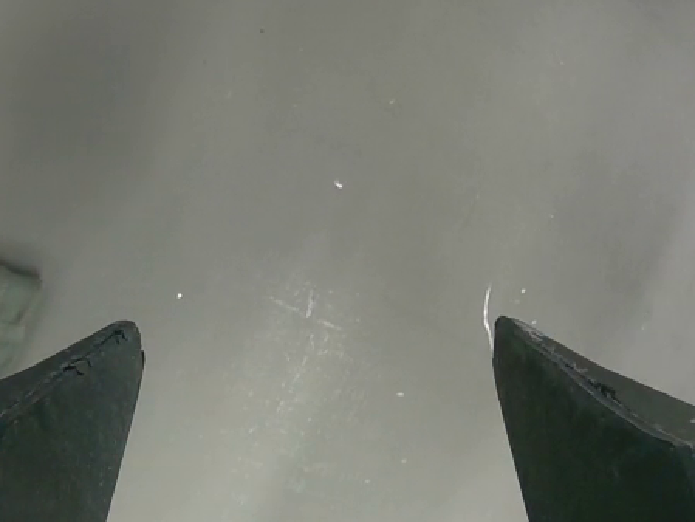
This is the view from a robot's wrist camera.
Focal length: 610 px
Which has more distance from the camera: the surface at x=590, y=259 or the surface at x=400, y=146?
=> The surface at x=590, y=259 is farther.
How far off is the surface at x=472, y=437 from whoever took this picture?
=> 35.8cm from the camera.
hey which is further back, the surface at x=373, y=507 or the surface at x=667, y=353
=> The surface at x=667, y=353, I'd say.
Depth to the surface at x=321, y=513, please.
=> Around 32.7cm.
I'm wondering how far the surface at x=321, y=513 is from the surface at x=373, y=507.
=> Just about 3.1cm.
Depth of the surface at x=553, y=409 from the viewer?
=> The depth is 11.3cm.
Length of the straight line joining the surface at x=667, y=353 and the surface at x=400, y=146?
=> That's roughly 24.1cm.
